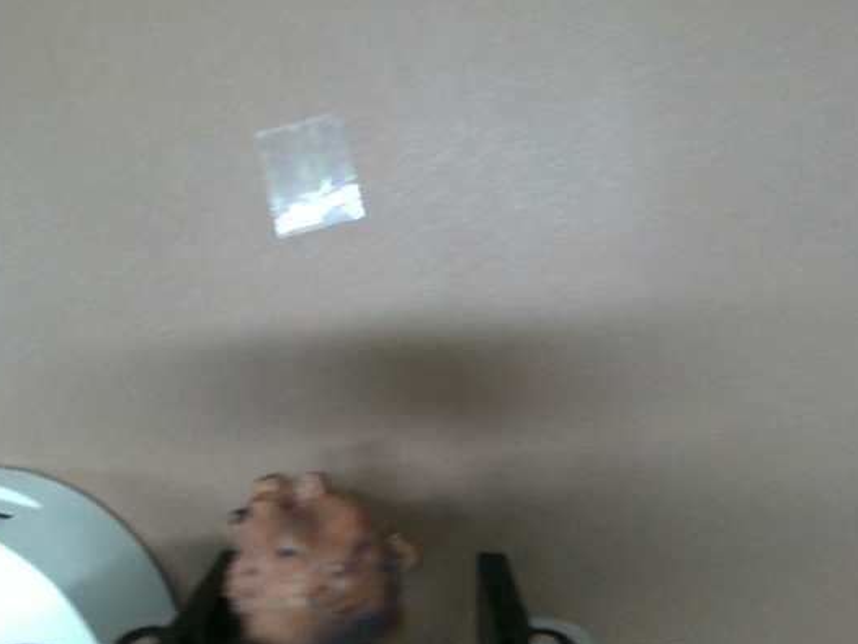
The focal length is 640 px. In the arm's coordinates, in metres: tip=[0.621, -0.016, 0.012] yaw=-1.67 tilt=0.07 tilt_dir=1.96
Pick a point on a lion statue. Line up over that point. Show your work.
Lion statue: at (317, 585)
Spot straight below the gripper: (362, 583)
Error right in the picture ≈ -0.004 m
Error up in the picture ≈ 0.020 m
Picture right, in the arm's axes = (cos(yaw), sin(yaw)) = (cos(-1.67), sin(-1.67)) = (-0.099, -0.995)
Picture up, in the arm's axes = (-sin(yaw), cos(yaw)) = (0.995, -0.099)
Move = error right * picture right + error up * picture up = -0.004 * (-0.099, -0.995) + 0.020 * (0.995, -0.099) = (0.020, 0.002) m
New position = tip + move = (0.621, -0.016) + (0.020, 0.002) = (0.641, -0.014) m
Length of the move = sqrt(0.020^2 + 0.002^2) = 0.02010 m
Lined up before moving (within 0.02 m)? 0.02010 >= 0.02, so no
